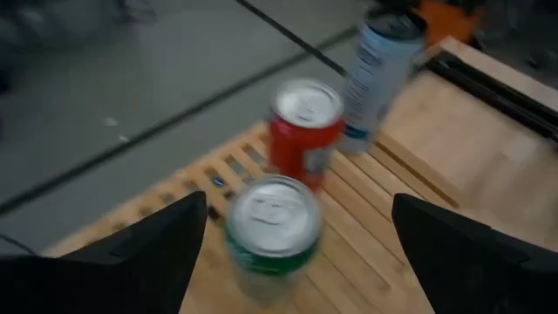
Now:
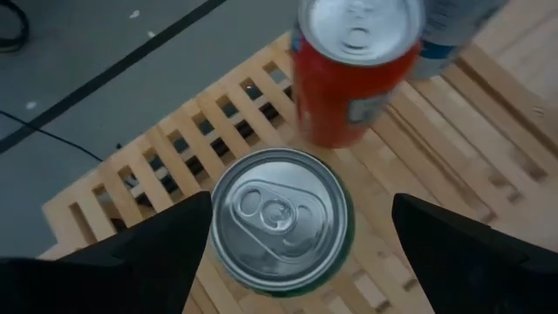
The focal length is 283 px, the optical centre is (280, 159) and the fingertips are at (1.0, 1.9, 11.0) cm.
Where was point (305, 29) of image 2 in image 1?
[276, 110]
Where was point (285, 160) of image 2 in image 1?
[278, 183]
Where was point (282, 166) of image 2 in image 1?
[276, 186]
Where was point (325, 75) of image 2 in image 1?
[289, 135]
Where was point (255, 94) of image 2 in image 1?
[236, 167]
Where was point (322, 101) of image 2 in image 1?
[286, 153]
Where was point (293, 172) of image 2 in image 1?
[283, 190]
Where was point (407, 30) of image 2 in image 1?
[334, 111]
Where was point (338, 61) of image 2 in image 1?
[297, 125]
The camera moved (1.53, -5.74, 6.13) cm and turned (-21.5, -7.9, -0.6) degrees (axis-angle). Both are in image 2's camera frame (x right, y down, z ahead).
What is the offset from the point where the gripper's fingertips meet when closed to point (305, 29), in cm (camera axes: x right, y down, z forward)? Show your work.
Match in image 1: (276, 110)
Lens distortion: small
With the camera's turn undone = (276, 110) rotated by (21.5, 7.9, 0.6) degrees = (319, -14)
Shift in y = -14 − 29 = -43 px
Pixels from centre = -14 − 159 = -173 px
Depth = (focal length × move down − pixels from centre × move ahead) ÷ shift = (283 × (-5.74) − (-173) × 6.13) ÷ (-43) = (-1624.42 − (-1060.49)) ÷ (-43) = -563.93 ÷ (-43) = 13.1 cm
Right of the camera = (x − centre x) × depth ÷ focal length = (305 − 280) × 13.1 ÷ 283 = 1.2 cm
Down from the camera = (y − centre y) × depth ÷ focal length = (29 − 159) × 13.1 ÷ 283 = -6.0 cm
Offset = (right, down, depth) − fingertips = (1.2, -6.0, 13.1) − (1.0, 1.9, 11.0) = (0.2, -7.9, 2.1) cm
Between the fingers? no
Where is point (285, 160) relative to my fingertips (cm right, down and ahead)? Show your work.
Match in image 1: (278, 183)
Lens distortion: small
With the camera's turn undone = (278, 183) rotated by (21.5, 7.9, 0.6) degrees = (319, 74)
Shift in y = 74 − 160 = -86 px
Pixels from centre = 74 − 159 = -85 px
Depth = (focal length × move down − pixels from centre × move ahead) ÷ shift = (283 × (-5.74) − (-85) × 6.13) ÷ (-86) = (-1624.42 − (-521.05)) ÷ (-86) = -1103.37 ÷ (-86) = 12.8 cm
Right of the camera = (x − centre x) × depth ÷ focal length = (285 − 280) × 12.8 ÷ 283 = 0.2 cm
Down from the camera = (y − centre y) × depth ÷ focal length = (160 − 159) × 12.8 ÷ 283 = 0.0 cm
Offset = (right, down, depth) − fingertips = (0.2, 0.0, 12.8) − (1.0, 1.9, 11.0) = (-0.8, -1.9, 1.8) cm
Between the fingers? no
